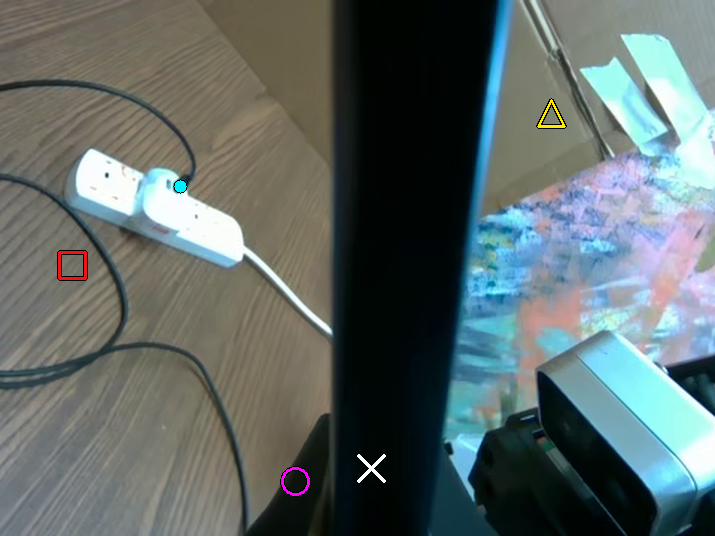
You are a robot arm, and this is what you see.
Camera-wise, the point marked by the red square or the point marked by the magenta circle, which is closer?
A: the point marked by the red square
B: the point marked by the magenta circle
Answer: B
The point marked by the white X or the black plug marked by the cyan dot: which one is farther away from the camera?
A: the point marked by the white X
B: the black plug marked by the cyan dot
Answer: B
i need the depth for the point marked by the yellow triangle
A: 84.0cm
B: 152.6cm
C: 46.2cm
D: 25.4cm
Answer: A
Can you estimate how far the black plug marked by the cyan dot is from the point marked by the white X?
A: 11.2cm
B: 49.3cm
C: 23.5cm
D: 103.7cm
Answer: B
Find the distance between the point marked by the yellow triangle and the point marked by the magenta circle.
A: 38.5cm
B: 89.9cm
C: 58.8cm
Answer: B
